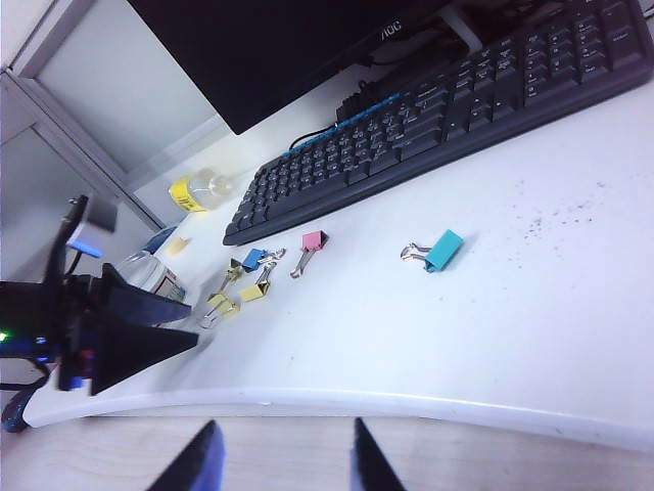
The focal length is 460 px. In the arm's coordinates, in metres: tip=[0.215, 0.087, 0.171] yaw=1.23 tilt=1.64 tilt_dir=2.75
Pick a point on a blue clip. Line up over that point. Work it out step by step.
Blue clip: pixel (436, 258)
Going straight down, the gripper lands: below the image
Offset right in the image ~ 0.026 m
Offset up in the image ~ 0.181 m
Image right, in the arm's axes = (cos(yaw), sin(yaw)) = (cos(1.23), sin(1.23)) = (0.334, 0.942)
Image up, in the arm's axes = (-sin(yaw), cos(yaw)) = (-0.942, 0.334)
Move = offset right * image right + offset up * image up = 0.026 * (0.334, 0.942) + 0.181 * (-0.942, 0.334) = (-0.162, 0.085) m
Target = tip + move = (0.215, 0.087) + (-0.162, 0.085) = (0.053, 0.172) m
Length of the move = sqrt((-0.162)**2 + 0.085**2) = 0.183 m
Lined up already (within 0.02 m)? 0.183 >= 0.02, so no
